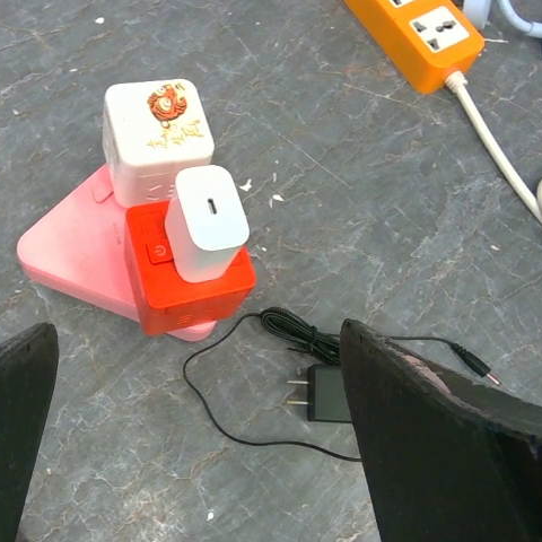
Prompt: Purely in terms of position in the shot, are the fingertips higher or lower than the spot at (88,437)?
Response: Higher.

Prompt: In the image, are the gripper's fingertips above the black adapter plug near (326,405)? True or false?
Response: True.

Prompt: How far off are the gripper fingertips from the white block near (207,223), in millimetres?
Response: 79 millimetres.

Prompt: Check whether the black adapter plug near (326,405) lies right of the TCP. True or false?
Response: True.

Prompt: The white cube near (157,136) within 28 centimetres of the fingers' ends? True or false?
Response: True.

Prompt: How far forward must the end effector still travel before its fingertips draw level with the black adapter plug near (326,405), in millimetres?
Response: 44 millimetres.

